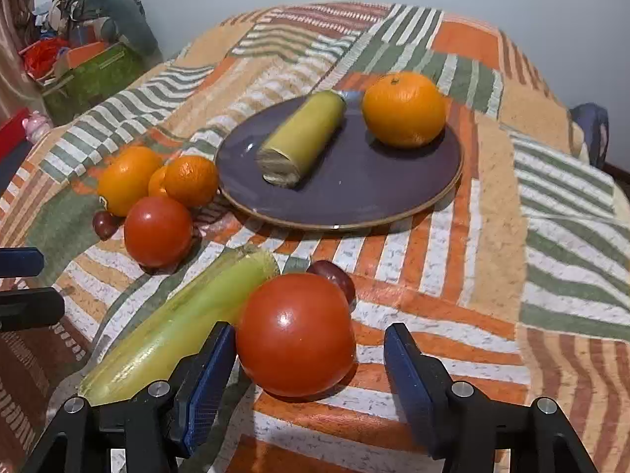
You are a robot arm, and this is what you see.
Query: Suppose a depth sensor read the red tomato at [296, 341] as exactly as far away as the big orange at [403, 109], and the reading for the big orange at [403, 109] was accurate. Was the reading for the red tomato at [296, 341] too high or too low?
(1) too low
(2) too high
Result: 2
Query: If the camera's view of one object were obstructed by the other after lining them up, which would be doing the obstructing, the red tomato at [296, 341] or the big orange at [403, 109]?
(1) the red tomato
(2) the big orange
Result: 1
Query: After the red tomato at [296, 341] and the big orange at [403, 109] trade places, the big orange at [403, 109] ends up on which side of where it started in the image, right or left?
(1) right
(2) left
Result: 2
